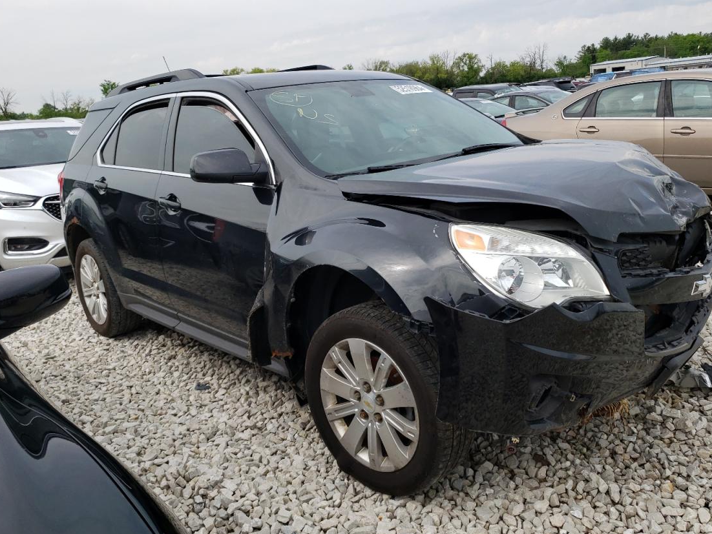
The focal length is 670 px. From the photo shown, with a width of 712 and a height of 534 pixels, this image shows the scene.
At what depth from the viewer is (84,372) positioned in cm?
468

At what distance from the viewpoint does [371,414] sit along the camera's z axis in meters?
2.72

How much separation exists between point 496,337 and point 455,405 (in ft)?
0.98

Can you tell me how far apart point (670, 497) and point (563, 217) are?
4.21 ft

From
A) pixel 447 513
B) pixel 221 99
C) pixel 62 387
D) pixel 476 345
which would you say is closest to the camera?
pixel 476 345

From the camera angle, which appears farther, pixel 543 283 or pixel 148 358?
pixel 148 358

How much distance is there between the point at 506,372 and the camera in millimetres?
2251

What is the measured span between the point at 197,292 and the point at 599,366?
224 cm

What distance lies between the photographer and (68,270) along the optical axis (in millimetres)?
7683

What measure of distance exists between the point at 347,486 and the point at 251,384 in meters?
1.27

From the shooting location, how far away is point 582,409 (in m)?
2.39

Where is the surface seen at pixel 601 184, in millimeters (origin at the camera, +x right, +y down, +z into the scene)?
(932, -311, 2521)

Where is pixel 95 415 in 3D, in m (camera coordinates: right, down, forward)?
(-1.53, 0.87, 4.00)

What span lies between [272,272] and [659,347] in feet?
5.32

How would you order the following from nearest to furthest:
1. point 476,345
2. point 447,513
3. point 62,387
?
point 476,345
point 447,513
point 62,387

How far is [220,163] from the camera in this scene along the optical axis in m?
3.04

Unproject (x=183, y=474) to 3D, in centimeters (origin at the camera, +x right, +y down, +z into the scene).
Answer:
(-82, 99, 322)

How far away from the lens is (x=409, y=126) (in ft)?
11.8

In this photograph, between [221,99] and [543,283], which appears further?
[221,99]

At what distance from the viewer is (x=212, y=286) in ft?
11.7

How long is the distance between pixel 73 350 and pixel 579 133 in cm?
619

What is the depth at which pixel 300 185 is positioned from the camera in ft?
9.92
